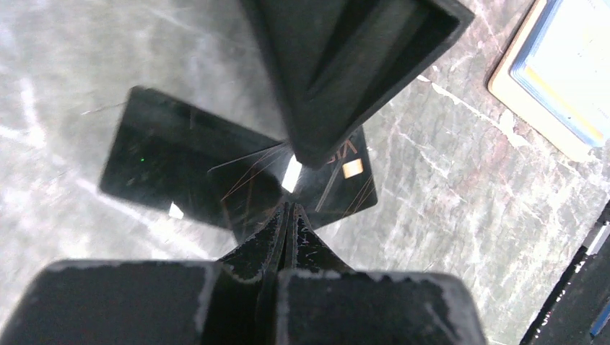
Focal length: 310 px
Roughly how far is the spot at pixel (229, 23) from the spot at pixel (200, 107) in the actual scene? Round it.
around 4 cm

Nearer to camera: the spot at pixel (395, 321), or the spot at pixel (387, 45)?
the spot at pixel (395, 321)

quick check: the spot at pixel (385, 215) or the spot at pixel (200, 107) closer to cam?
the spot at pixel (200, 107)

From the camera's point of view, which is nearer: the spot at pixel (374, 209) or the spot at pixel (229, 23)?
the spot at pixel (229, 23)

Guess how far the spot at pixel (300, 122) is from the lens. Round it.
around 12 cm

